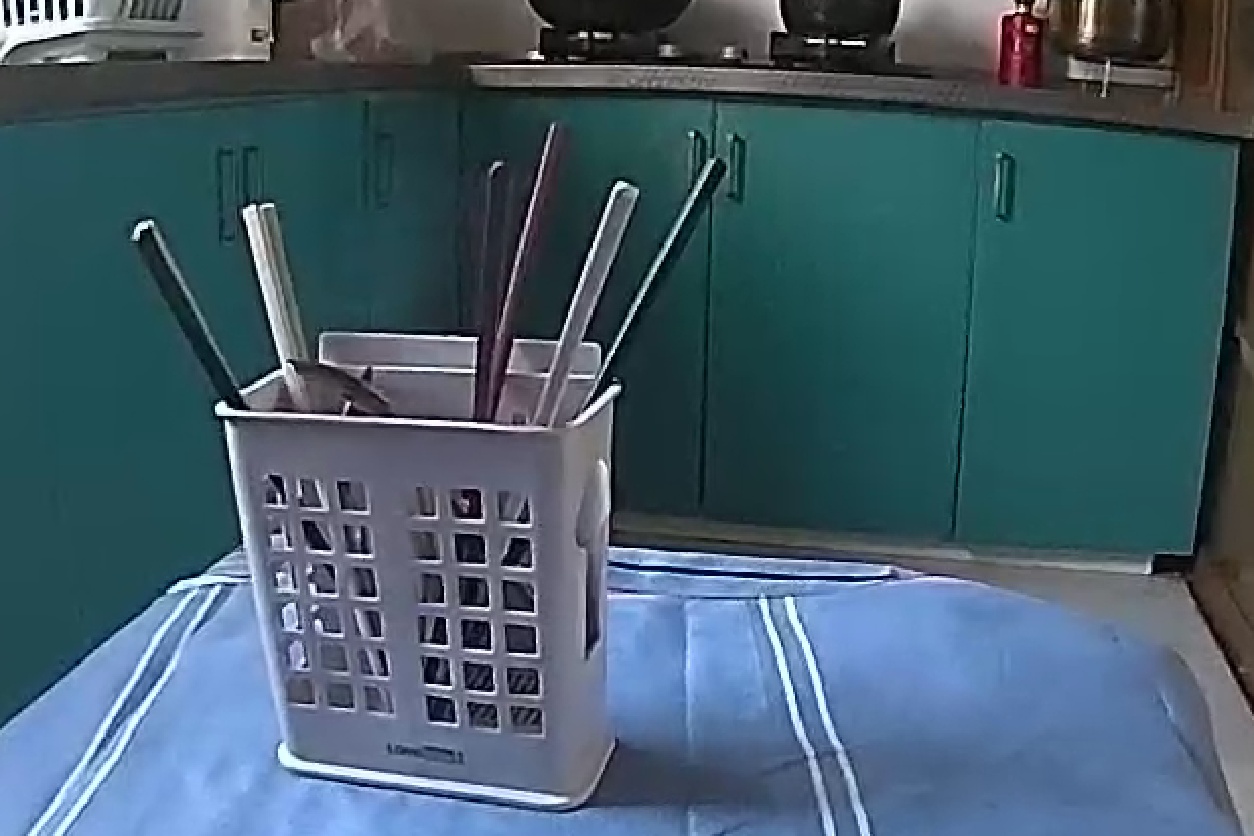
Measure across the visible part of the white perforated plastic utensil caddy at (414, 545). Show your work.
Actual size ~ 18.4 cm
Endpoints: (414, 337), (414, 788)
Size in the image = 788 - 337 = 451 px
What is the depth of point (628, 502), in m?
2.15
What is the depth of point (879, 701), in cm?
57.2
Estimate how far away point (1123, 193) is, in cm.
188.8
